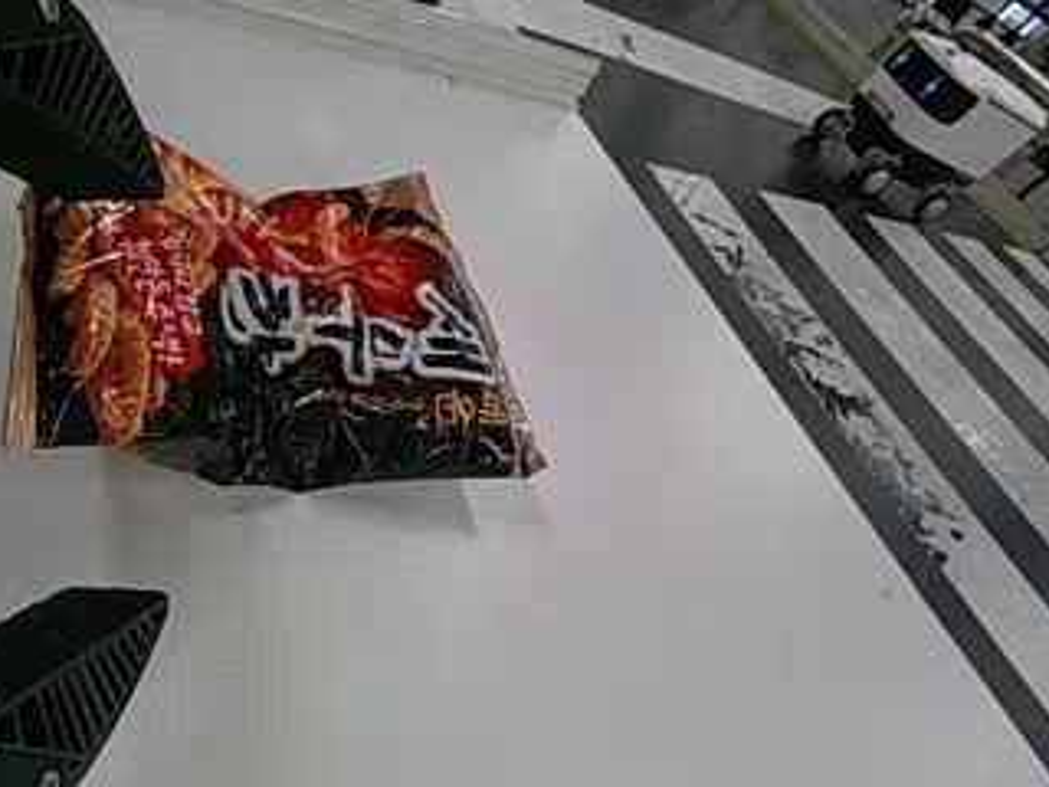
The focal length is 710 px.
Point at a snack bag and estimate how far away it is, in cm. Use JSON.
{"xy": [257, 339], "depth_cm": 25.0}
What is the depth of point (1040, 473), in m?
2.598
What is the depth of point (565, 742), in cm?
25.9
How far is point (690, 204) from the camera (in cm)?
263.2
